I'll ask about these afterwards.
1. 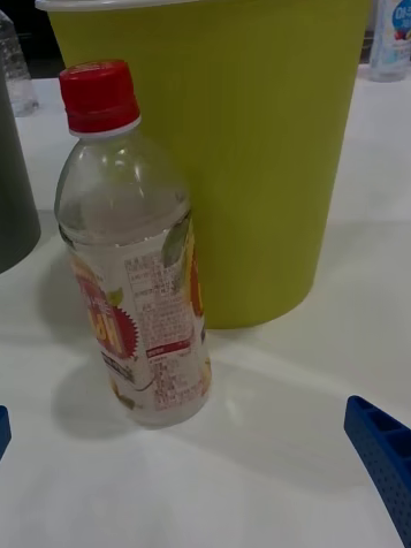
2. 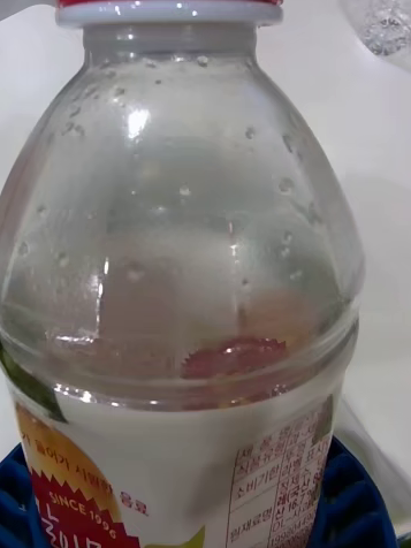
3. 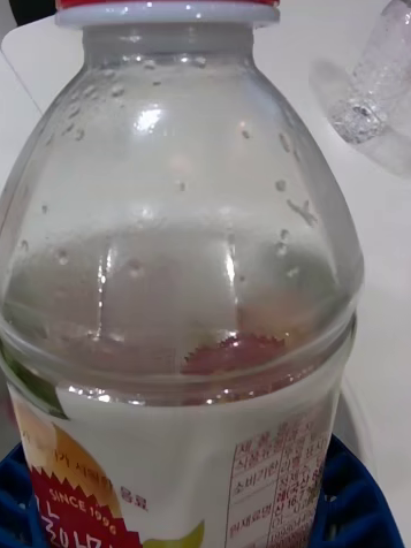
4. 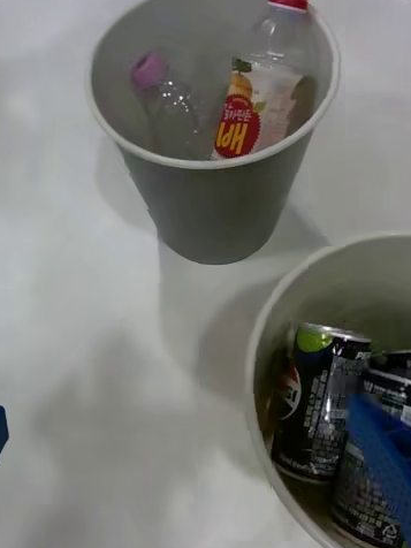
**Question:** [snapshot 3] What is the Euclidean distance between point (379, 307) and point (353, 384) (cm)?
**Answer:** 9.5

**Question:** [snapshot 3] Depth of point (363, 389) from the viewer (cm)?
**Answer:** 46.5

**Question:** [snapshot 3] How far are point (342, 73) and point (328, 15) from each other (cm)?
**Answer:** 12.5

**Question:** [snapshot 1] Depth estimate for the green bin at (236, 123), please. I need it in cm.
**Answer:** 24.2

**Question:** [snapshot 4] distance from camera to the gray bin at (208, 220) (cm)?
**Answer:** 42.5

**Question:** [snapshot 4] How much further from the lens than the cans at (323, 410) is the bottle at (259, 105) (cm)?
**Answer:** 7.7

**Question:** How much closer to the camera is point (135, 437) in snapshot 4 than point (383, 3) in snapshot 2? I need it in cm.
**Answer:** 12.0

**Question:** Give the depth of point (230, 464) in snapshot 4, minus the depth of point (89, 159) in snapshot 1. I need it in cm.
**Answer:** 26.3

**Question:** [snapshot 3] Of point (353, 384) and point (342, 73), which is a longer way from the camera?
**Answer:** point (342, 73)

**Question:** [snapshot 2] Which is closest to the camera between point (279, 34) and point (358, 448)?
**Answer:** point (358, 448)

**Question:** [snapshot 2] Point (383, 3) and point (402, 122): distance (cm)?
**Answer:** 15.4

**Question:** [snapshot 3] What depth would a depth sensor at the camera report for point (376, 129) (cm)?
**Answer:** 60.1

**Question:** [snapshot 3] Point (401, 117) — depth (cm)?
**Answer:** 63.5

